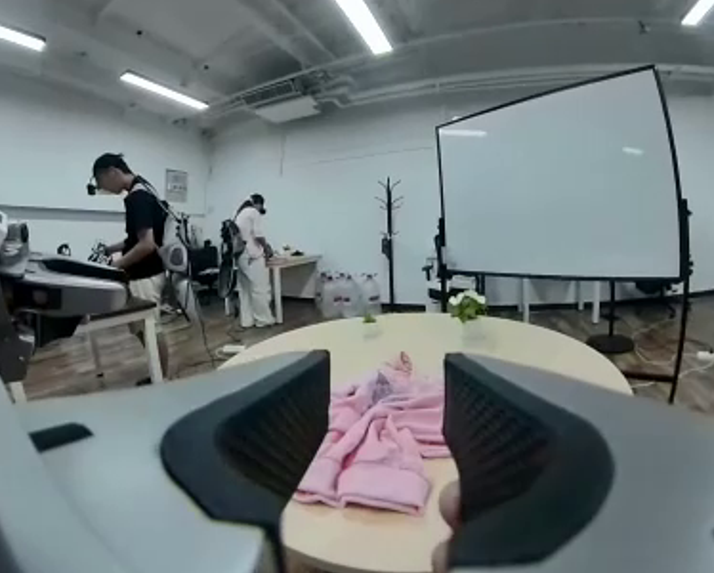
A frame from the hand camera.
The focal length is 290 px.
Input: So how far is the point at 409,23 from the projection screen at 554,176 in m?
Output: 3.04
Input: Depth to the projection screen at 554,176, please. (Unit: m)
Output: 1.06
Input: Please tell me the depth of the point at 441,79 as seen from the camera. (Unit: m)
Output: 2.51
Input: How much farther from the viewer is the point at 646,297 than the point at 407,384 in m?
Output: 1.87
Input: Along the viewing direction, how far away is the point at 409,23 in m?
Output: 2.50
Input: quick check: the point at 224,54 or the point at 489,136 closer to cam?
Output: point at 489,136
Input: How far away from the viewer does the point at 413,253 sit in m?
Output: 3.56
